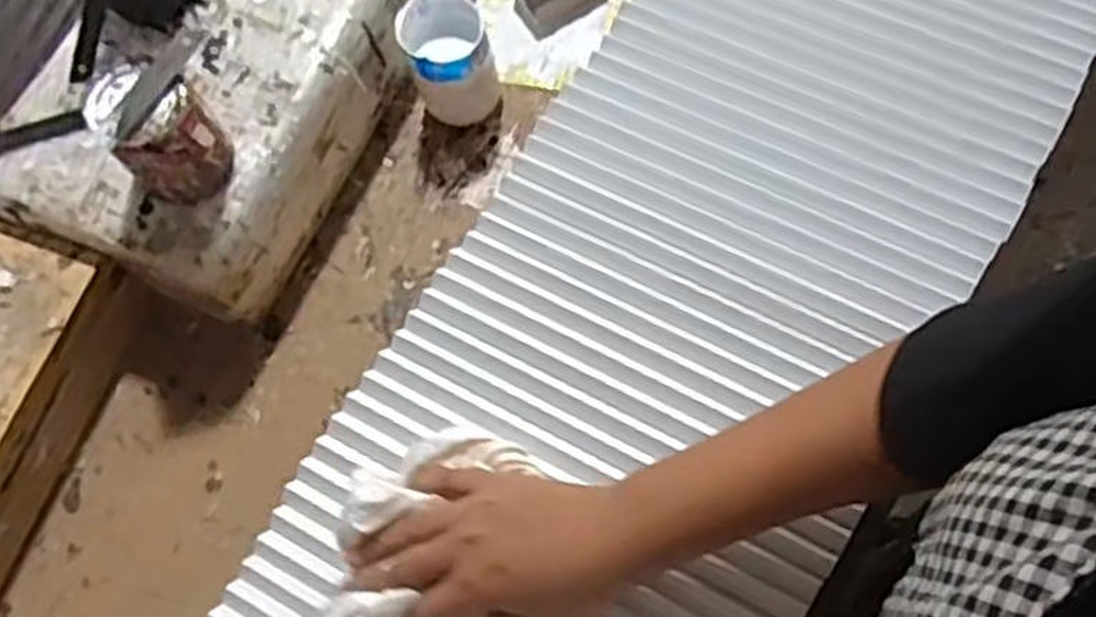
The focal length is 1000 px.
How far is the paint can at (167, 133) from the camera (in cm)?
63.4
